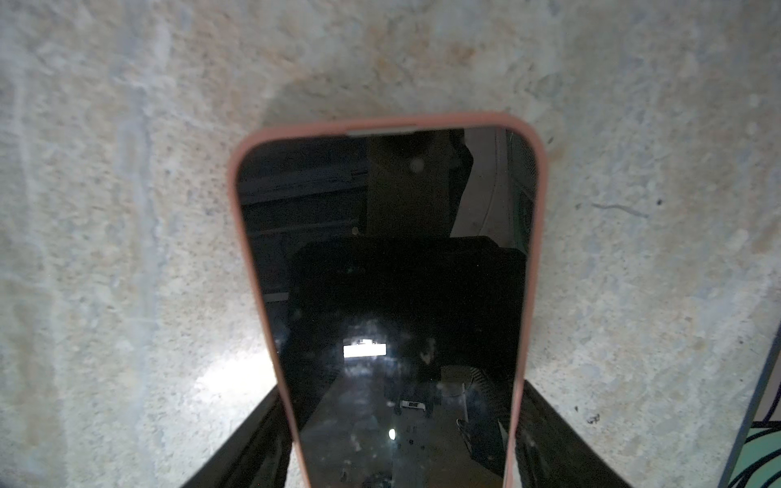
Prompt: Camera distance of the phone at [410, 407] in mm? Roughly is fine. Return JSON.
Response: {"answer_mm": 82}

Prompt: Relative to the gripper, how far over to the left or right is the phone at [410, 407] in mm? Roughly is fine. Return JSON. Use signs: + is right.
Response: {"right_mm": 4}

